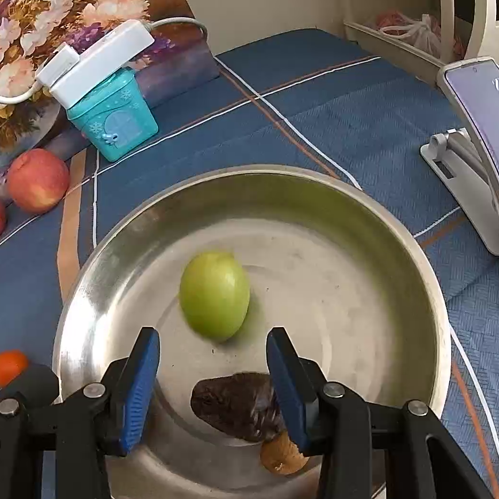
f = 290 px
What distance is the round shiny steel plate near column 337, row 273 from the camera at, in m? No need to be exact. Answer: Close to 0.17 meters.
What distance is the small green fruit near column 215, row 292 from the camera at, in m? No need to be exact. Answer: Close to 0.15 meters.
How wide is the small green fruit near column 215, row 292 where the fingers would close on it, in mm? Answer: I'd estimate 39 millimeters.
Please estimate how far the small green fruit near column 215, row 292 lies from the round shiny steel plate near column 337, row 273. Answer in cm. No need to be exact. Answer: Approximately 8 centimeters.
